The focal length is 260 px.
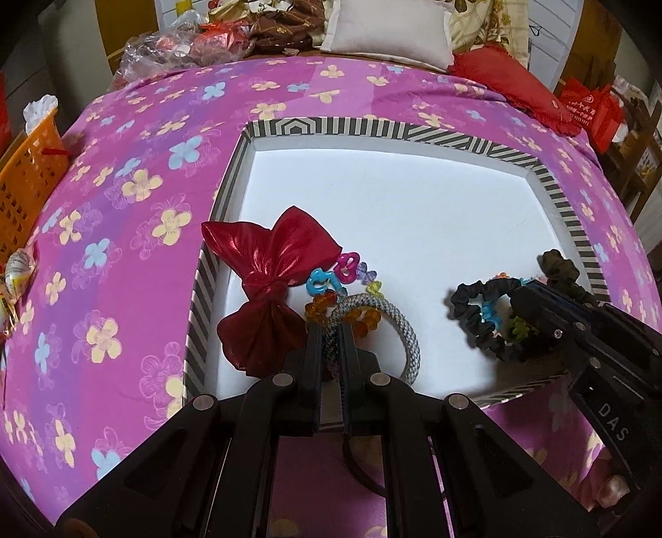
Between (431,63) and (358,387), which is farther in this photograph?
(431,63)

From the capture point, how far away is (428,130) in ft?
0.66

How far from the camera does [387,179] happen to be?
0.678 feet

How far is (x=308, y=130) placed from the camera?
0.670ft

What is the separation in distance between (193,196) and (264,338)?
15.2 cm

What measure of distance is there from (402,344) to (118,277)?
219 mm

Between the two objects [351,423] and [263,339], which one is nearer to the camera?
[351,423]

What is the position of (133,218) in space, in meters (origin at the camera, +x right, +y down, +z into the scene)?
(-0.181, -0.049, 0.184)

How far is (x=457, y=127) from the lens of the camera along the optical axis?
11.11 inches

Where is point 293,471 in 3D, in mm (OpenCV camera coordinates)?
(-18, 110, 108)

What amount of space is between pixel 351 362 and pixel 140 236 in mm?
201

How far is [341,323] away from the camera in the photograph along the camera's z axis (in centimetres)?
11.7

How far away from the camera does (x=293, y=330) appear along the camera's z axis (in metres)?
0.13

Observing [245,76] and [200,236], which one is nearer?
[200,236]

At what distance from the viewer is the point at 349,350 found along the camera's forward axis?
9.7 cm

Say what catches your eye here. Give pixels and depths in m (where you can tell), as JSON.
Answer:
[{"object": "orange basket", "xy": [25, 181]}, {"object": "coloured bead bracelet", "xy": [344, 272]}, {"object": "black scrunchie", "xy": [475, 310], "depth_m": 0.136}, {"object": "grey woven bracelet", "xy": [400, 324]}, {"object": "red bow", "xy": [273, 265], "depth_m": 0.144}]

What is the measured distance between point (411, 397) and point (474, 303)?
112 mm

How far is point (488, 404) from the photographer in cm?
10.3
